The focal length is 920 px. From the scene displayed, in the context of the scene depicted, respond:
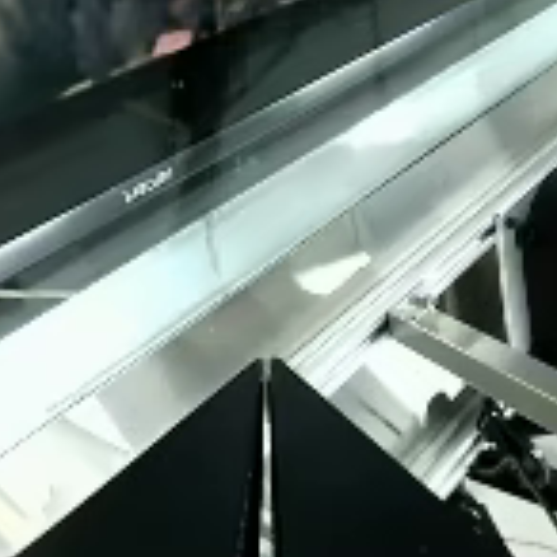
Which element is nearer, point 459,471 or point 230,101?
point 230,101

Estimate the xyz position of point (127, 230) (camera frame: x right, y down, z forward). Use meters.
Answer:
(-0.061, -0.019, 0.371)

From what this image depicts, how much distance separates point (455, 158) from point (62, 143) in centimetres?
27.7

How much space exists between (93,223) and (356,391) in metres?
0.187

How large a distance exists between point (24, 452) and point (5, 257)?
0.073 m

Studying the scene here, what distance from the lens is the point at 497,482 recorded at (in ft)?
2.047

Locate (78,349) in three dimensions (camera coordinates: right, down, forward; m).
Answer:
(-0.077, 0.027, 0.351)

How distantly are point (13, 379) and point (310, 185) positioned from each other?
0.597 feet

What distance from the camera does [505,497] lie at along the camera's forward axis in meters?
0.628

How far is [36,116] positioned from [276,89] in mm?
131

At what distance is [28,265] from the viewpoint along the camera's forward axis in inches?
13.38

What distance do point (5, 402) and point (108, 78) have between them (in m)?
0.132

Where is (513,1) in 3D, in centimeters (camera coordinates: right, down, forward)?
(15.0, -17.7, 58.4)

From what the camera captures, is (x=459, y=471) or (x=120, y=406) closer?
(x=120, y=406)

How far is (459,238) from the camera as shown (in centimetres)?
54.2

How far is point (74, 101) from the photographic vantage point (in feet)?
1.151

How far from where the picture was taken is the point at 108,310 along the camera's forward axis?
36.1 centimetres

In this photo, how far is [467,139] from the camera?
1.833 ft

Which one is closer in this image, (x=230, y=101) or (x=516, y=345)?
(x=230, y=101)

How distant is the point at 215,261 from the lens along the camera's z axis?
15.88 inches

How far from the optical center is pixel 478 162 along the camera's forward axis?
1.883ft
